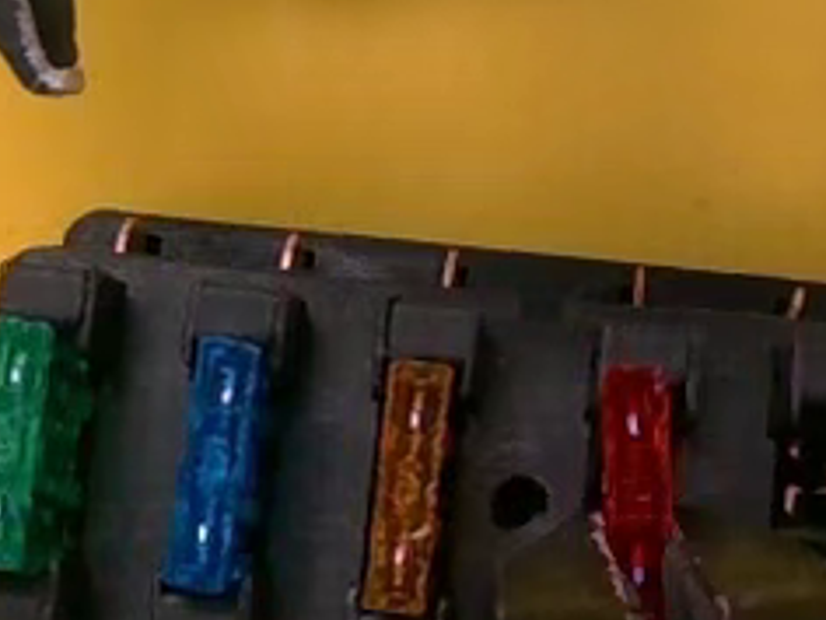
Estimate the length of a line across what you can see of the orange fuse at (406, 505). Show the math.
Actual size ~ 2.2 cm
Opposite edges: (394, 618), (423, 361)
Size in the image = sqrt((423 - 394)**2 + (618 - 361)**2) = 259 px
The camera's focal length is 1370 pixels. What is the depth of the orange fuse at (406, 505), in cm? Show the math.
Distance = focal length * actual size / size in the image = 1370 * 2.2 / 259 = 11.6 cm
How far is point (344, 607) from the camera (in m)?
0.12
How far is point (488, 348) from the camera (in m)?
0.12
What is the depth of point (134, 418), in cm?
12.0
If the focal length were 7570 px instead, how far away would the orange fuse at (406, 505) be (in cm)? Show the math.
Distance = focal length * actual size / size in the image = 7570 * 2.2 / 259 = 64.3 cm
